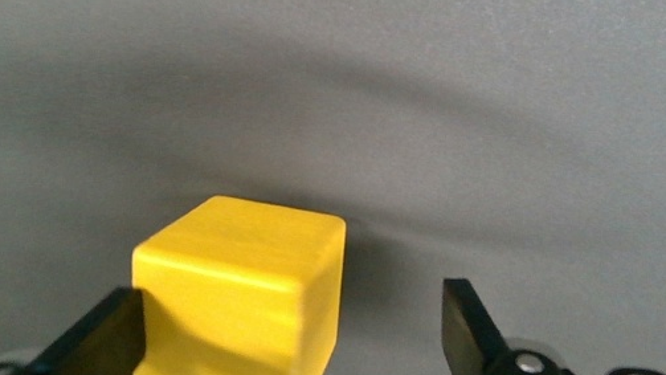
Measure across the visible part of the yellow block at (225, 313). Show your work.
True size ≈ 5.9 cm
Edge pixels: (144, 306), (337, 323)
Size in the image = √((337 − 144)² + (323 − 306)²) = 194 px
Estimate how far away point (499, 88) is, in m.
0.17
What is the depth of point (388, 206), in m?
0.18
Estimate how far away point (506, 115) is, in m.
0.17
